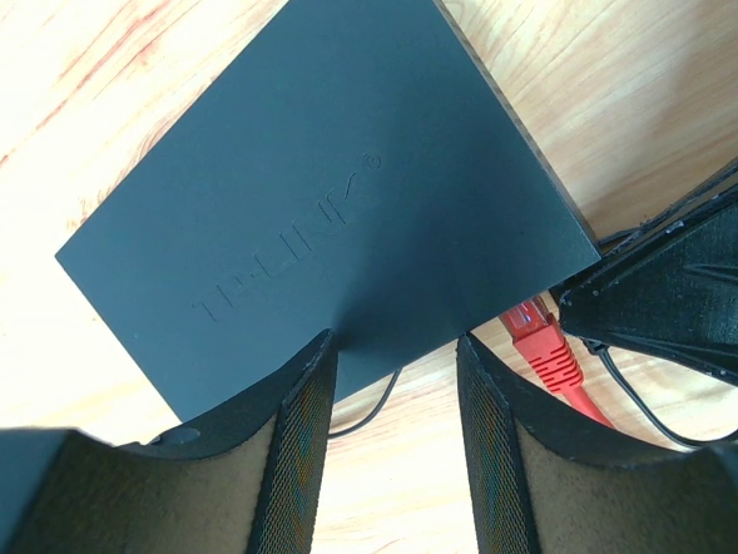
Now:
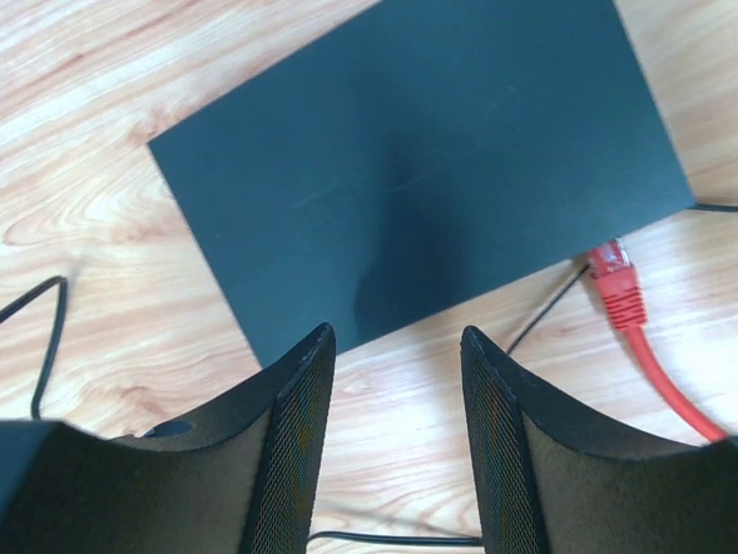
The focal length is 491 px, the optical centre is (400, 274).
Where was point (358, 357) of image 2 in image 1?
hidden
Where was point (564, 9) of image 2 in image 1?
[415, 32]
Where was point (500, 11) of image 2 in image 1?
[345, 50]
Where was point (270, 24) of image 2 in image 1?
[153, 93]
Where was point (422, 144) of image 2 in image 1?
[301, 212]
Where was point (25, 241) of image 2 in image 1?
[15, 330]
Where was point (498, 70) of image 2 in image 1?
[358, 118]
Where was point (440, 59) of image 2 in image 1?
[295, 116]
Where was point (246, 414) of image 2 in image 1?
on the gripper
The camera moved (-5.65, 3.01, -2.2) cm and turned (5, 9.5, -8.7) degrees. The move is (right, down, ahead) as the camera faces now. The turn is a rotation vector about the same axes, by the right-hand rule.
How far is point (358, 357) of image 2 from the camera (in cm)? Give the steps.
Match in image 1: hidden, so can't triangulate
Estimated depth ≈ 20.4 cm
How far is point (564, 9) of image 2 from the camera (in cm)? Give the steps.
Match in image 1: (415, 32)
Lens distortion: small
With the camera's turn undone = (415, 32) rotated by (-5, -9.5, 8.7) degrees = (367, 81)
Parallax in x = 367 − 564 = -197 px
Pixels from centre = 367 − 400 = -33 px
Depth = (focal length × move right − pixels from centre × move ahead) ÷ parallax = (491 × (-5.65) − (-33) × (-2.2)) ÷ (-197) = (-2774.15 − 72.6) ÷ (-197) = -2846.75 ÷ (-197) = 14.5 cm
